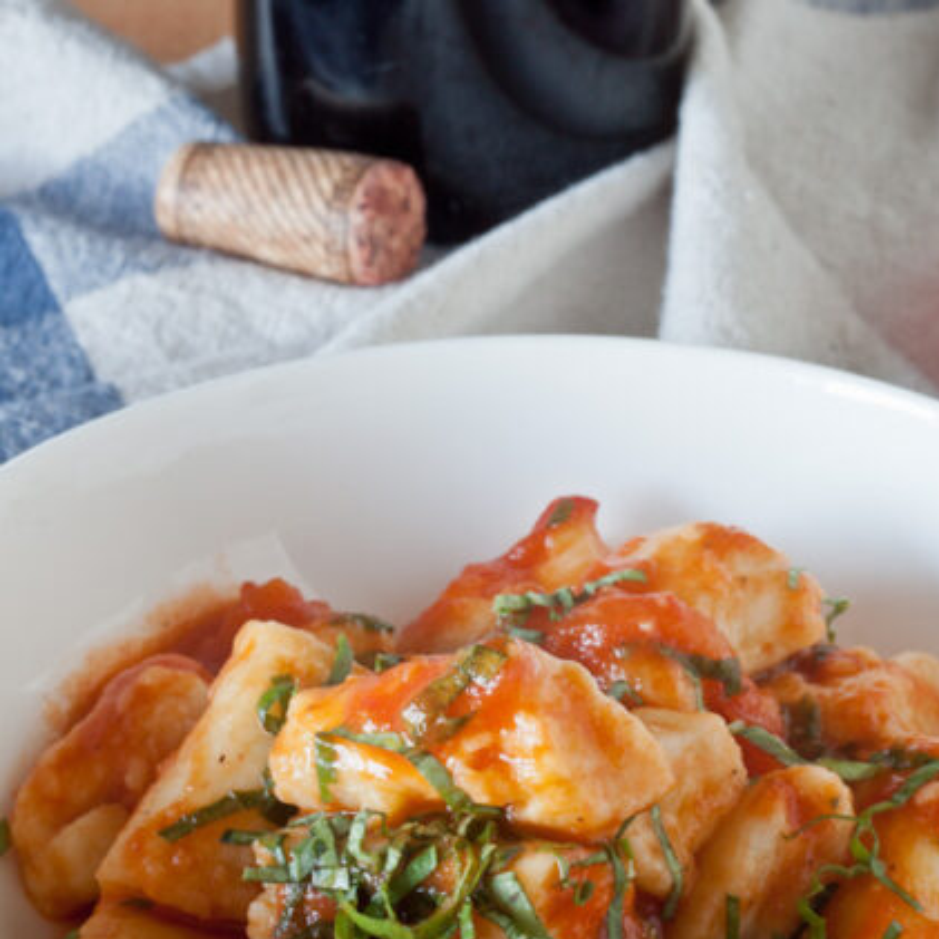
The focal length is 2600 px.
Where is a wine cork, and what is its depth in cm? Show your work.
Pixel: (295, 208)
Opposite edges: (159, 188), (424, 230)
Span in the image = sqrt((424 - 159)**2 + (230 - 188)**2) = 268 px
Real span ~ 4.2 cm
Distance = focal length * real span / span in the image = 2600 * 4.2 / 268 = 40.7 cm
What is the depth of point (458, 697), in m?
0.270
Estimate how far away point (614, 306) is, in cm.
42.6
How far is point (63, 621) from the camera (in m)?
0.315
